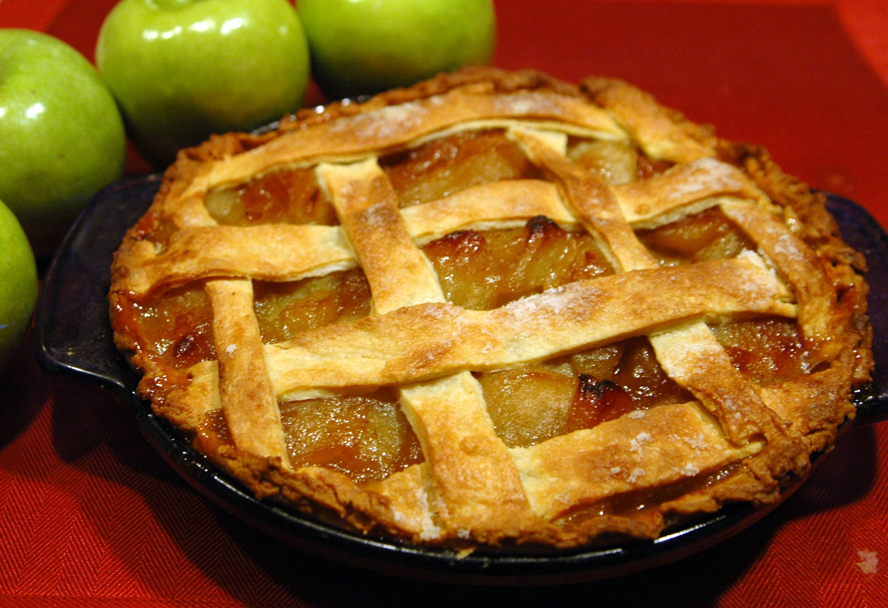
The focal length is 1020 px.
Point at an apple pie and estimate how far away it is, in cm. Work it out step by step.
Position in the image: (493, 313)
Edges: (115, 292), (866, 329)
Size in the image = √((866 - 115)² + (329 - 292)²) = 752 px
Physical size ≈ 24.3 cm
Depth = focal length · physical size / size in the image = 1020 · 24.3 / 752 = 33.0 cm
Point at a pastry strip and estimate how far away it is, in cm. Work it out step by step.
Position in the image: (408, 130)
Edges: (184, 193), (599, 108)
Size in the image = √((599 - 184)² + (193 - 108)²) = 424 px
Physical size ≈ 16.1 cm
Depth = focal length · physical size / size in the image = 1020 · 16.1 / 424 = 38.7 cm
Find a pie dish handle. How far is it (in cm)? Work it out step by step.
Position in the image: (89, 288)
Edges: (67, 379), (114, 184)
Size in the image = √((114 - 67)² + (379 - 184)²) = 201 px
Physical size ≈ 6.7 cm
Depth = focal length · physical size / size in the image = 1020 · 6.7 / 201 = 34.0 cm
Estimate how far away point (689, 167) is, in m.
0.373
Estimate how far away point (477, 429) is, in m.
0.298
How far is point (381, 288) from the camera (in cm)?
32.9
